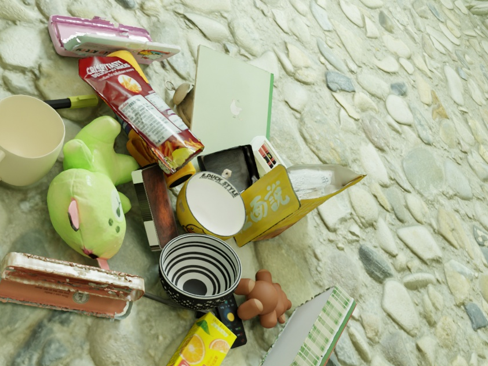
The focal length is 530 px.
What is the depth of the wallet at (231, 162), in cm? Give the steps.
Edges: (200, 170), (254, 156)
Physical size across the line of sight ≈ 9.9 cm
Size in the image = √((254 − 200)² + (170 − 156)²) = 56 px
Distance = focal length × physical size / size in the image = 530 × 9.9 / 56 = 93.7 cm
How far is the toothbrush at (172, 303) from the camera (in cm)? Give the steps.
Edges: (143, 295), (204, 314)
Physical size across the line of sight ≈ 9.4 cm
Size in the image = √((204 − 143)² + (314 − 295)²) = 64 px
Distance = focal length × physical size / size in the image = 530 × 9.4 / 64 = 77.8 cm
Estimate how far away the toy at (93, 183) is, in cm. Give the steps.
Edges: (108, 116), (78, 253)
Physical size across the line of sight ≈ 19.4 cm
Size in the image = √((108 − 78)² + (253 − 116)²) = 140 px
Distance = focal length × physical size / size in the image = 530 × 19.4 / 140 = 73.4 cm
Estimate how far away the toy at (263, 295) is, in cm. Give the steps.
Edges: (264, 269), (264, 327)
Physical size across the line of sight ≈ 9.4 cm
Size in the image = 327 − 269 = 58 px
Distance = focal length × physical size / size in the image = 530 × 9.4 / 58 = 85.9 cm
